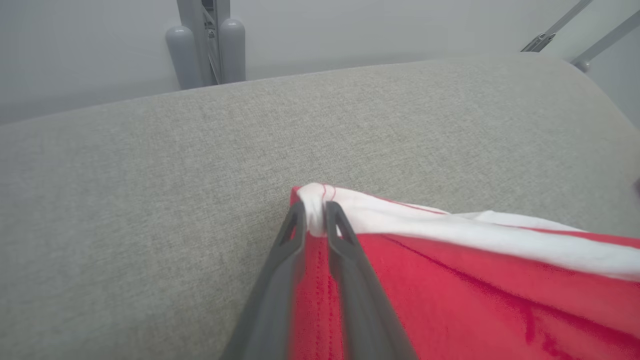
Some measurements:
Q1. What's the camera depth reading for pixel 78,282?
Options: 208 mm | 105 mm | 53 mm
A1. 105 mm

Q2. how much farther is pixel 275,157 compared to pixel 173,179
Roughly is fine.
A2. 21 mm

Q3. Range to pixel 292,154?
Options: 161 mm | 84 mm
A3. 161 mm

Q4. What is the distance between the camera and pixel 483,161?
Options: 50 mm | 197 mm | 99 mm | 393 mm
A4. 197 mm

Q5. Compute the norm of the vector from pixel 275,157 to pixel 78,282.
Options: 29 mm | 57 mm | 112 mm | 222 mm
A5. 112 mm

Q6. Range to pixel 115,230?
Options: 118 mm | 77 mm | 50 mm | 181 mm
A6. 118 mm

